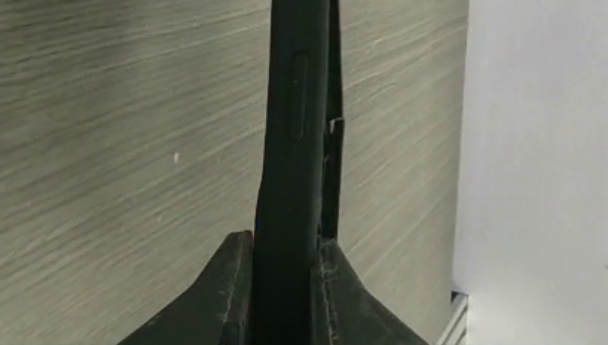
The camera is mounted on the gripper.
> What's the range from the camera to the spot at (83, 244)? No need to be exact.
Its depth is about 21 cm.
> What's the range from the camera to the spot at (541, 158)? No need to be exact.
Its depth is about 58 cm.
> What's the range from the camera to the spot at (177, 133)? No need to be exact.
Its depth is about 24 cm.
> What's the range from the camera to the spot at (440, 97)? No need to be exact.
Its depth is about 51 cm.
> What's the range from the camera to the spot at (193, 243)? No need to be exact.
Its depth is about 26 cm.
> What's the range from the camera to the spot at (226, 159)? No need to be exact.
Its depth is about 27 cm.
